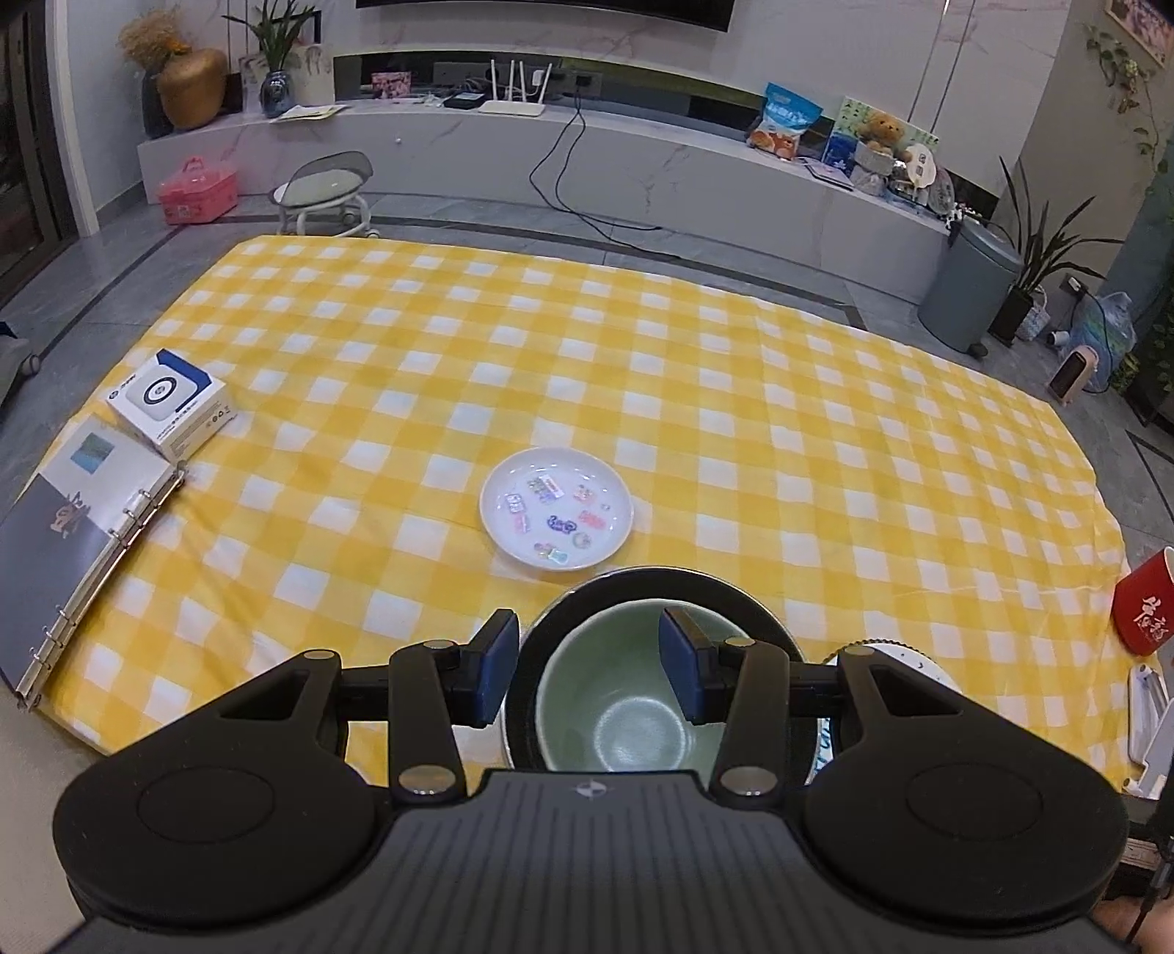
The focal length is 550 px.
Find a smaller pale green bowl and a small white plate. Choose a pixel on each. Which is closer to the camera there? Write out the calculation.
Smaller pale green bowl: pixel (605, 707), depth ~ 22.5 cm
Small white plate: pixel (572, 521), depth ~ 35.5 cm
Compare the depths: 22.5 < 35.5
Closer: smaller pale green bowl
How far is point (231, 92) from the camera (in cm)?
139.8
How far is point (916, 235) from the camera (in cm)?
144.1
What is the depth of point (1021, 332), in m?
1.67
